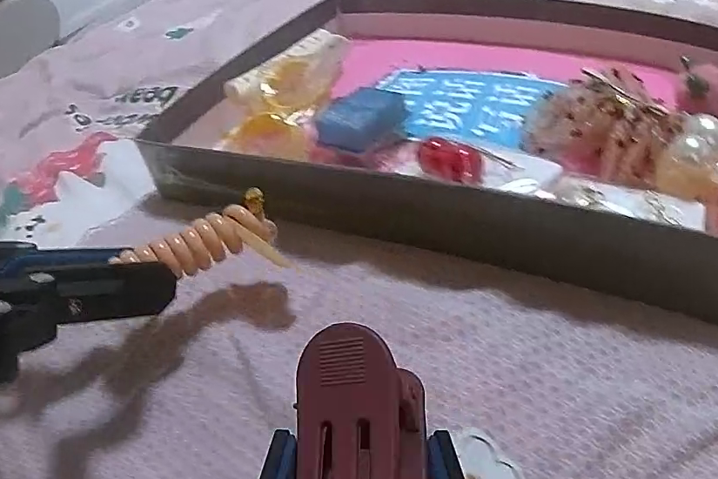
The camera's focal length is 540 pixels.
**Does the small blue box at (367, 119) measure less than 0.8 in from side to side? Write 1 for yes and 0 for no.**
0

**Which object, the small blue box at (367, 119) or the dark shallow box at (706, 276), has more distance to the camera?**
small blue box

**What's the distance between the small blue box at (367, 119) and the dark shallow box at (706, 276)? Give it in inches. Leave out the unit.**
6.6

